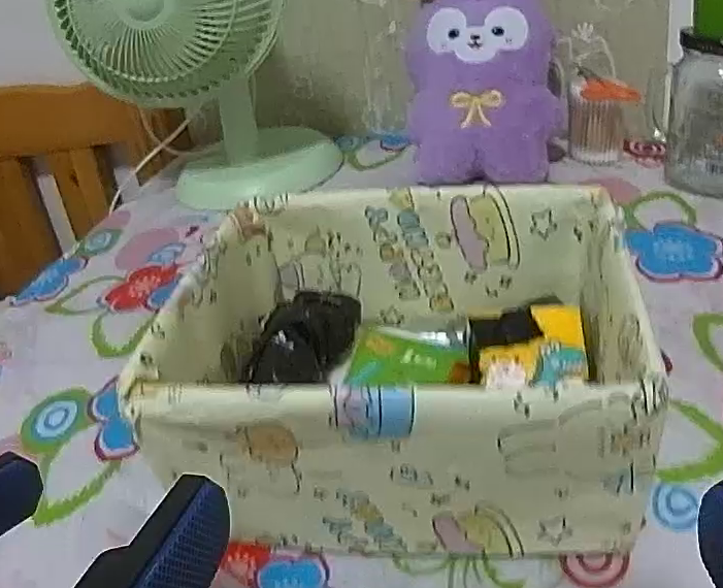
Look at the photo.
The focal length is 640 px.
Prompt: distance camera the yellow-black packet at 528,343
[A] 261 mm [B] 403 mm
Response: A

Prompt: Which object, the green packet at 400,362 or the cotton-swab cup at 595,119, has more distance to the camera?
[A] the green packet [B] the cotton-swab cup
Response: B

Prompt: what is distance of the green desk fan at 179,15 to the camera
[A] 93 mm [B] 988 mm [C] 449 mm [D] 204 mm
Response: C

